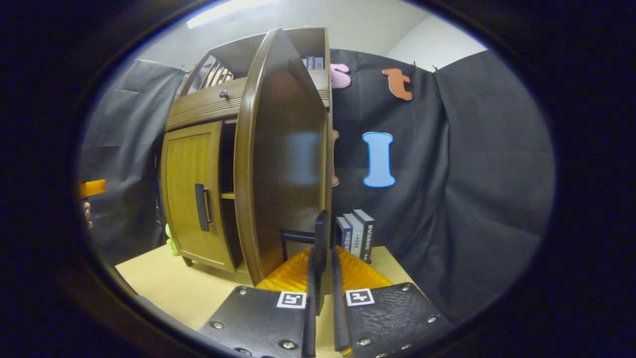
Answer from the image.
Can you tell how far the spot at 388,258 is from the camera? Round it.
Around 0.35 m
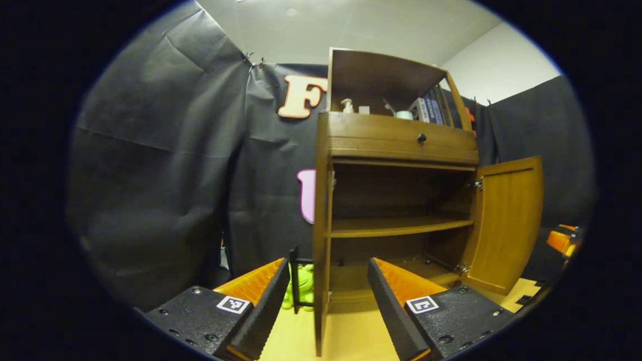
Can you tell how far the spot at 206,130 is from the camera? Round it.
Around 0.51 m
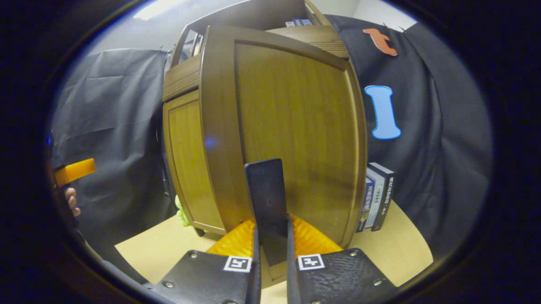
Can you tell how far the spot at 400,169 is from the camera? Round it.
Around 0.39 m
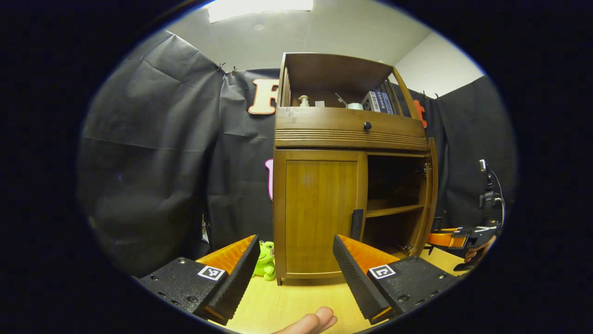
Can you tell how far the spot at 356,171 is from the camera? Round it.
Around 0.40 m
